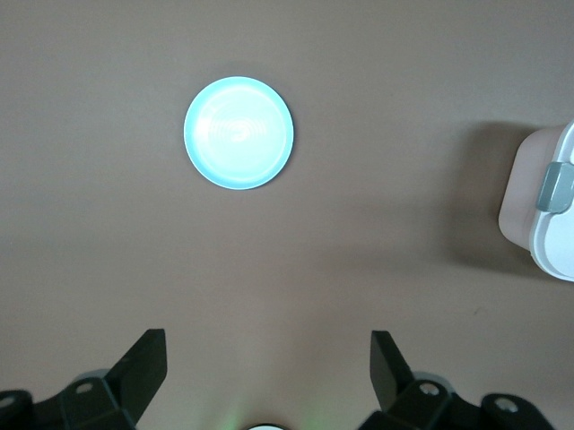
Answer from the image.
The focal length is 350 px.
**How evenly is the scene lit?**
The lighting is uneven, with a rather dim surface and a bright glare on the round object.

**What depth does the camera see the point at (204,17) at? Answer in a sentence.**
In this image, the depth of the point at (204,17) is roughly 56.7 centimetres.

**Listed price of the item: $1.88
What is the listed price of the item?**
The listed price of the item is $1.88.

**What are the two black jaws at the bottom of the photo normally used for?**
They are normally used for gripping and picking up objects.

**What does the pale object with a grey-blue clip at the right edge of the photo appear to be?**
It appears to be a lidded storage container that is only partly in view.

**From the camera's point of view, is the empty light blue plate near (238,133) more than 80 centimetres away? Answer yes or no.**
no

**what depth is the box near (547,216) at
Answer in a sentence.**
The z-distance from the camera to the box near (547,216) is 45.3 centimetres.

